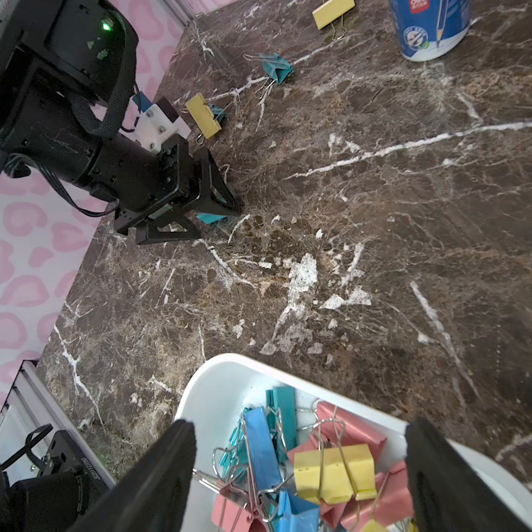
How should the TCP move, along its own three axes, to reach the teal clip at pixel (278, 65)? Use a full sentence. Using the gripper's own axes, the move from the fingertips to the teal clip at pixel (278, 65) is 2.7 cm left, 13.5 cm up and 40.5 cm forward.
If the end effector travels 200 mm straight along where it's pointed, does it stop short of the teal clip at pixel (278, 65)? Yes
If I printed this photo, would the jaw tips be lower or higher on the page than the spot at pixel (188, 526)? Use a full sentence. In the photo, the jaw tips appear higher than the spot at pixel (188, 526).
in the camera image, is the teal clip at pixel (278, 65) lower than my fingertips No.
